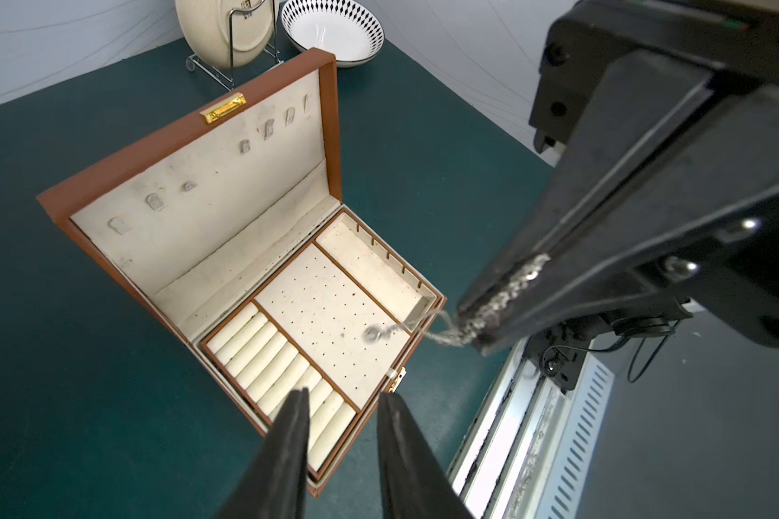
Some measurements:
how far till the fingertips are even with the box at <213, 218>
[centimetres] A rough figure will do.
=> About 19 centimetres along the axis.
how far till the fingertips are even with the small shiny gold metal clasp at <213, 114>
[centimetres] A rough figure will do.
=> About 16 centimetres along the axis.
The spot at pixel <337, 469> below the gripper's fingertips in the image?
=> Yes.
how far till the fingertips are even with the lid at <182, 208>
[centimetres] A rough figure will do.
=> About 16 centimetres along the axis.
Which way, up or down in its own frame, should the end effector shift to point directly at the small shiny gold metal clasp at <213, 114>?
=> Move up.
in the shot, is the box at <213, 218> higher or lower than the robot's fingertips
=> In the shot, the box at <213, 218> appears higher than the robot's fingertips.
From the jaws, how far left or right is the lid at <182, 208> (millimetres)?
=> My estimate is 127 millimetres to the left.
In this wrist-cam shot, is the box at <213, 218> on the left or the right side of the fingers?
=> Left!
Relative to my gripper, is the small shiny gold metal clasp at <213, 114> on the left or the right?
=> Left!
